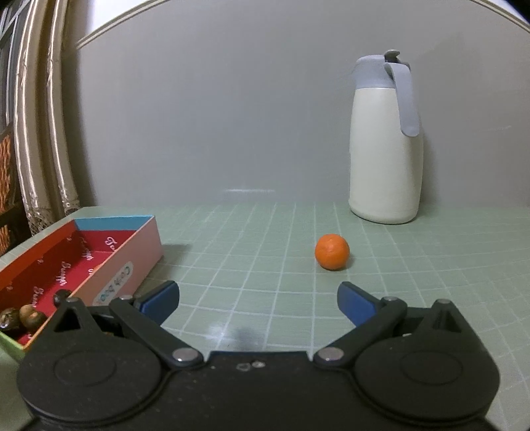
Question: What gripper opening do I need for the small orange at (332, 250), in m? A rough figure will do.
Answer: 0.04

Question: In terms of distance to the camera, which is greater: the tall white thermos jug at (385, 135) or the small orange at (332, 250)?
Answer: tall white thermos jug

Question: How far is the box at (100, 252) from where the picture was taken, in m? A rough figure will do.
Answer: 0.33

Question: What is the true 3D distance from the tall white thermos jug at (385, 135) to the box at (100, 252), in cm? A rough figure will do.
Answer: 47

